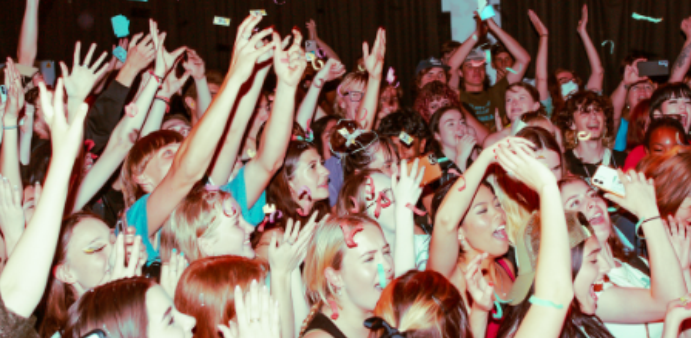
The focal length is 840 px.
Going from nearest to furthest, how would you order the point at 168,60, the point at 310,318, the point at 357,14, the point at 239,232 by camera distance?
the point at 310,318
the point at 239,232
the point at 168,60
the point at 357,14

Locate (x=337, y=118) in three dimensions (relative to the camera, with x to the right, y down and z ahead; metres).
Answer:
(-0.04, -0.29, 4.81)

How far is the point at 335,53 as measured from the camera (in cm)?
864

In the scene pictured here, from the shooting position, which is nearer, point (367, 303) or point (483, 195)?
point (367, 303)

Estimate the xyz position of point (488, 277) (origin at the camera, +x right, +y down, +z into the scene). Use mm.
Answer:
(432, 327, 2508)

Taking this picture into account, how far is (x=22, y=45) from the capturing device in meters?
4.64

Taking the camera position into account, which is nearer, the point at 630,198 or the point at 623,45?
the point at 630,198

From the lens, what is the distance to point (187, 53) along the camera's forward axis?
16.6ft

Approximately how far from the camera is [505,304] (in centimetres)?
232

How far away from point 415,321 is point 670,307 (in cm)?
71

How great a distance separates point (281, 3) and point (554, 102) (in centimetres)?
407

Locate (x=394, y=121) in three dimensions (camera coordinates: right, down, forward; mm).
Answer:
(251, -243, 4281)

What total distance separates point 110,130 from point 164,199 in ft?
4.42

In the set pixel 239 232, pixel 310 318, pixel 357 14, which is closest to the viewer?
pixel 310 318

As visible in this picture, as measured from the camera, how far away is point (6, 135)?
3268 mm

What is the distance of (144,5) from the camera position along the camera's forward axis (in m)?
10.7

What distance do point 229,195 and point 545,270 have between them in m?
1.41

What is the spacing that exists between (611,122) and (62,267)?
3586mm

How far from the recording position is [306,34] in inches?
362

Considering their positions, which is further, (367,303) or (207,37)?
(207,37)

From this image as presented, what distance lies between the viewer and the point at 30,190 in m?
3.45

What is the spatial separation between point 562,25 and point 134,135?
4.87 meters

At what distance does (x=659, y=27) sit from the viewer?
22.5 feet
